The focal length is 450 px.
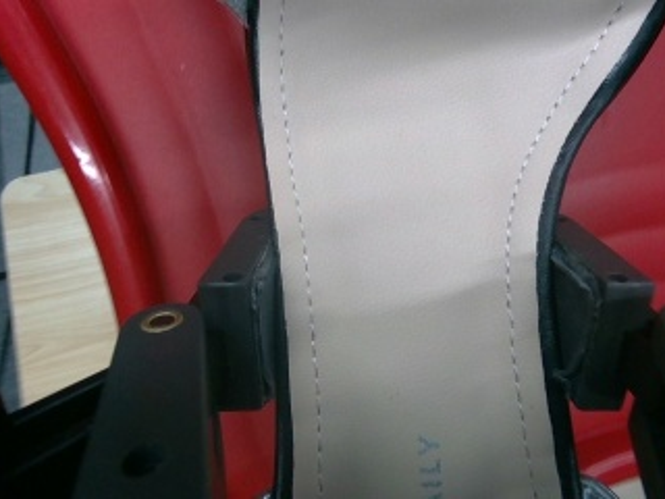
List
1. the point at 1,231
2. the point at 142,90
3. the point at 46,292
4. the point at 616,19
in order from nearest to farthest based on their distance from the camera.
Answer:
1. the point at 616,19
2. the point at 142,90
3. the point at 46,292
4. the point at 1,231

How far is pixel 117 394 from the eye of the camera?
0.199 feet

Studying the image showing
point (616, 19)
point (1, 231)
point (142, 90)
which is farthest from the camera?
point (1, 231)

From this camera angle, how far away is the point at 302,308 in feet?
0.287

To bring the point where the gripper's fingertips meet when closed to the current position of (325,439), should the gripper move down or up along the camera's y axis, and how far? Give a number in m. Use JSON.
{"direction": "down", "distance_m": 0.035}

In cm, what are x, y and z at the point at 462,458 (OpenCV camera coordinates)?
(2.6, 4.2, 8.8)

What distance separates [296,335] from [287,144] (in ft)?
0.119

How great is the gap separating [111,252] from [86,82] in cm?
3.8

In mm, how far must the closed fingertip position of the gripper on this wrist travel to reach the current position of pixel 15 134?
1349

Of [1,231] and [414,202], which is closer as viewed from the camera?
[414,202]

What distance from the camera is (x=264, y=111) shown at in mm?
85

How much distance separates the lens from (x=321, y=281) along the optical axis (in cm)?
8.7

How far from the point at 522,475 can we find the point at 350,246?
0.188ft

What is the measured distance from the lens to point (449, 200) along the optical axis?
84mm

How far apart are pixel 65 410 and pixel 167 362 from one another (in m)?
0.021

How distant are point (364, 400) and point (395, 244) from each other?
3.1 cm

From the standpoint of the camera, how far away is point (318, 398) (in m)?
0.088

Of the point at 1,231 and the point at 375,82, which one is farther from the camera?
the point at 1,231

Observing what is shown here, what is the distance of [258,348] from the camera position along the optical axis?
79mm

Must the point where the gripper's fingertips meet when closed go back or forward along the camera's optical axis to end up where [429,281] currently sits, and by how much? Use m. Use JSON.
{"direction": "back", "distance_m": 0.025}

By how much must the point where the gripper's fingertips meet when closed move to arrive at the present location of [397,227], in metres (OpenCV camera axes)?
(-0.007, -0.006, -0.026)

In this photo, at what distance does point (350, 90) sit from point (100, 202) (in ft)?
0.187

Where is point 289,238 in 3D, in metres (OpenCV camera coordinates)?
(-0.008, -0.002, 0.086)

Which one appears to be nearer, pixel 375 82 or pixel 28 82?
pixel 375 82

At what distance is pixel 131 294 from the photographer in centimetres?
10.5

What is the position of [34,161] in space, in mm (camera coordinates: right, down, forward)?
(-721, -215, 1153)

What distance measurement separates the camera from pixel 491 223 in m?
0.084
